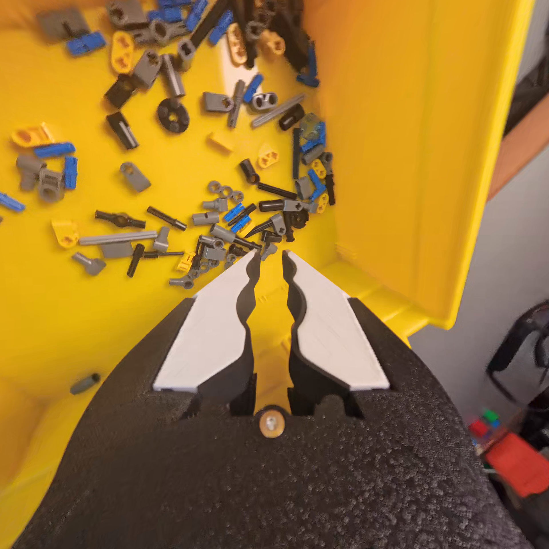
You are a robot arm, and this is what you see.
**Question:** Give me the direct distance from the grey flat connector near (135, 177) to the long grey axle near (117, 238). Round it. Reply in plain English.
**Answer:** The 3D distance between the grey flat connector near (135, 177) and the long grey axle near (117, 238) comes to 0.04 m.

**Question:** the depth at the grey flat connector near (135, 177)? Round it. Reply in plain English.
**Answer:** The camera is separated from the grey flat connector near (135, 177) by 0.12 m.

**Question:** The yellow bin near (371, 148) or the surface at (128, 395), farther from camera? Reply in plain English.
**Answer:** As for the yellow bin near (371, 148) and the surface at (128, 395), the farther away is the yellow bin near (371, 148).

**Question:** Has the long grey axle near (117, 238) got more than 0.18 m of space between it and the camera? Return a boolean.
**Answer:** false

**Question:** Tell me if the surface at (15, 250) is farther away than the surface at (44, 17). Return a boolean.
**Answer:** true

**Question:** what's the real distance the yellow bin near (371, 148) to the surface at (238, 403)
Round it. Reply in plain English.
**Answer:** Measured in 3D, the distance from the yellow bin near (371, 148) to the surface at (238, 403) is 0.17 m.

